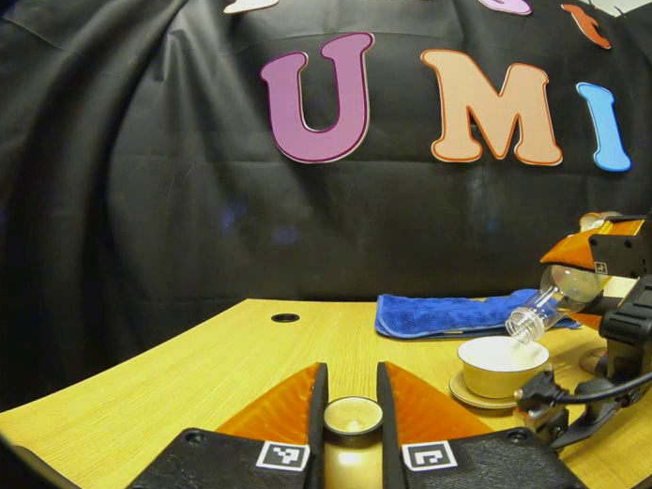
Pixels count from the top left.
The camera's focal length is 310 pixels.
The camera is separated from the open cream ceramic teacup @ (501, 365) by 20.7 centimetres.
Going straight from the light wooden table @ (204, 379) to the open cream ceramic teacup @ (501, 365) covers 30.0 centimetres.
The distance from the camera to the spot at pixel (226, 409) is 22.8 centimetres.
The camera sees the light wooden table @ (204, 379) at a depth of 28.4 centimetres.
Depth-wise, of the matching saucer @ (477, 400) and the folded blue cloth @ (447, 313), the nearer is the matching saucer.
The spot at pixel (278, 374) is at a depth of 31.1 centimetres.
The spot at pixel (314, 328) has a depth from the camera of 49.1 centimetres.
